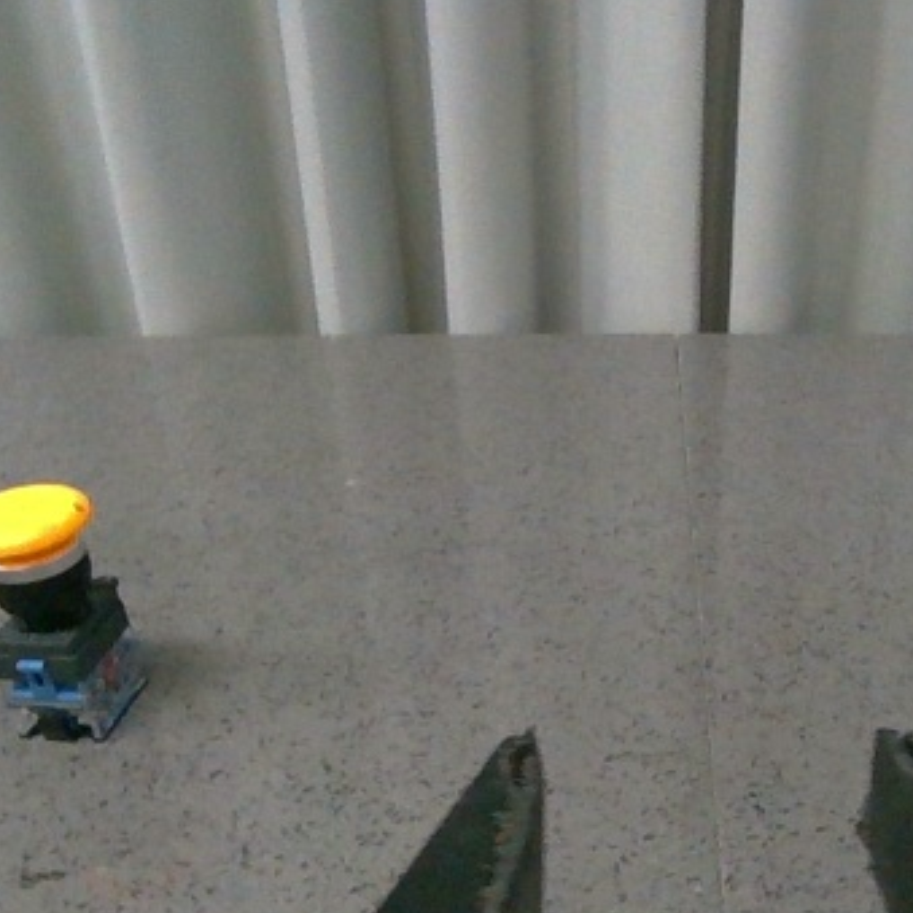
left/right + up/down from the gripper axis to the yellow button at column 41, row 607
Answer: Go 173mm left and 115mm down.
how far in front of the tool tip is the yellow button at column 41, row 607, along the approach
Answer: About 192mm along the axis.
